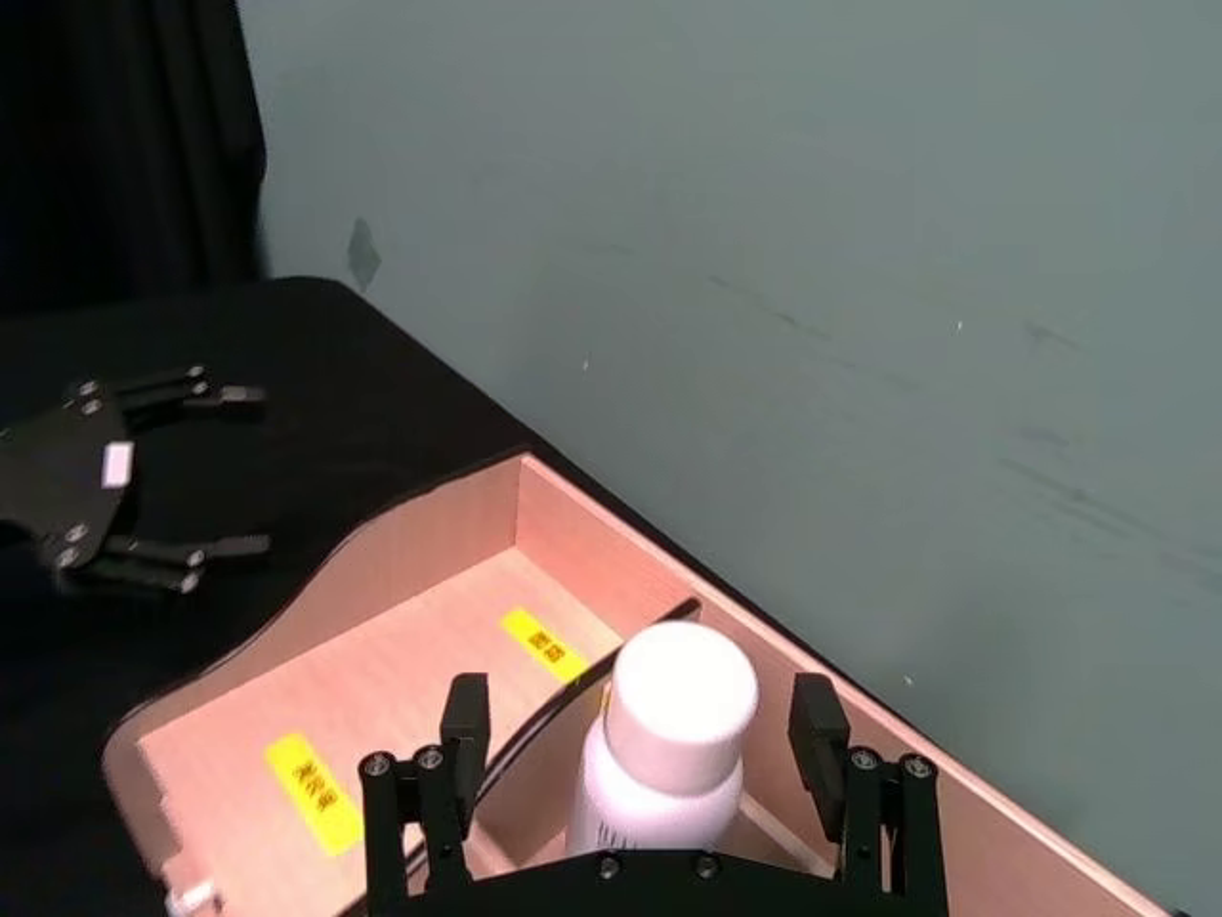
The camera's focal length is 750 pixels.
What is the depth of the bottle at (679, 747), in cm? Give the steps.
True span ~ 4.0 cm
Edges: (589, 731), (740, 759)
Apparent span = sqrt((740 - 589)**2 + (759 - 731)**2) = 154 px
Depth = focal length * true span / apparent span = 750 * 4.0 / 154 = 19.5 cm
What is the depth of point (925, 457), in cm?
37.0
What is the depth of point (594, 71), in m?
0.452
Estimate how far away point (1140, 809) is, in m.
0.343
